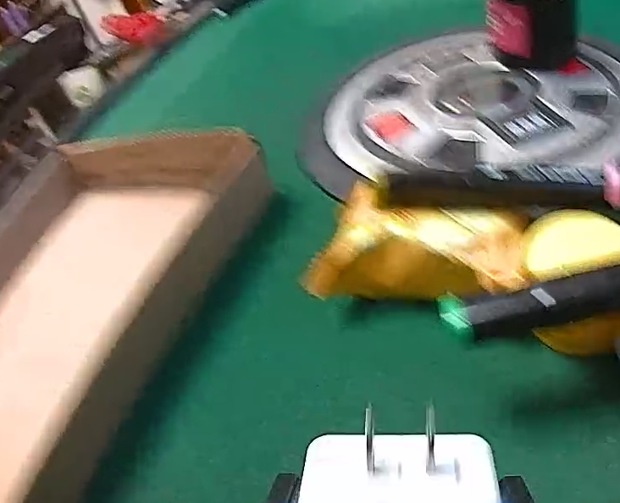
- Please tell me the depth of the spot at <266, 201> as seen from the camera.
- Roughly 28.0 cm from the viewpoint.
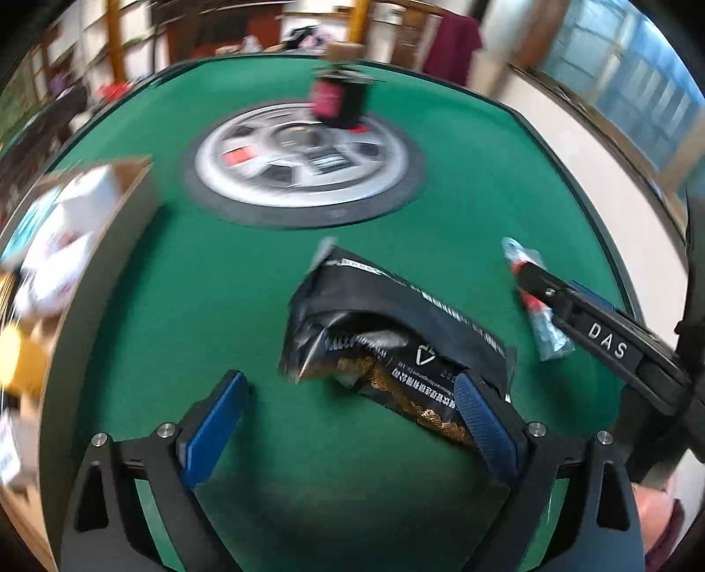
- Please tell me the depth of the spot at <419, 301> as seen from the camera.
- Roughly 11.8 cm from the viewpoint.
